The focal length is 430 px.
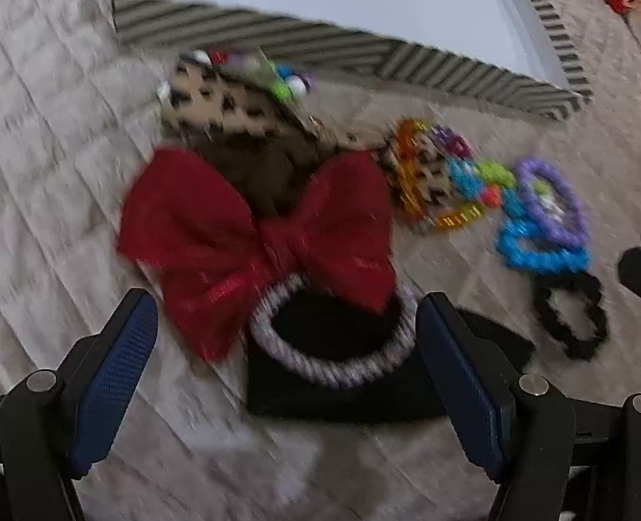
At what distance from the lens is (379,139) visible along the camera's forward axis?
0.192m

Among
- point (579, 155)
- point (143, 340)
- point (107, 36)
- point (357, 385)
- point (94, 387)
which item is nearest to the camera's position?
point (94, 387)

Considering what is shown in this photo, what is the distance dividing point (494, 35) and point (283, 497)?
34.4cm

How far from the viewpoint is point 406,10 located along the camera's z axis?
0.260 m

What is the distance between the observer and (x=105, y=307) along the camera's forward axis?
155 mm

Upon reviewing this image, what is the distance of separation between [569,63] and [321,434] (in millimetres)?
320

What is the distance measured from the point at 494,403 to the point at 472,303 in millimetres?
144

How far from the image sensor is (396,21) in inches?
9.94

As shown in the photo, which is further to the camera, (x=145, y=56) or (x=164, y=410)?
(x=145, y=56)

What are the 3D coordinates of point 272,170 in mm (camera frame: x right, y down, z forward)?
(-19, -35, 162)

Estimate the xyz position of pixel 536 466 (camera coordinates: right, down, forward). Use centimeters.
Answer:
(3.6, 3.6, 5.9)

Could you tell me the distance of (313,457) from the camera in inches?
6.84

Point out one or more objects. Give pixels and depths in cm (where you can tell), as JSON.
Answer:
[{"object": "leopard bow", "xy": [222, 102], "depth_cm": 15.9}, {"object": "empty striped box", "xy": [326, 47], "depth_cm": 20.3}, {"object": "red bow", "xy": [257, 240], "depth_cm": 15.5}, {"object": "black pouch", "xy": [360, 392], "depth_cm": 14.7}, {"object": "white-purple hair tie", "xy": [332, 344]}]

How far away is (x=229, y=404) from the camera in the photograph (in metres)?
0.167

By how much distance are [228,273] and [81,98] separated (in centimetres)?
11.7

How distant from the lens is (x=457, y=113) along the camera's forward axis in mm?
249

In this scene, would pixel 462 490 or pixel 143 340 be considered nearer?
pixel 143 340

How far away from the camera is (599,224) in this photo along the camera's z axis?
0.896 feet
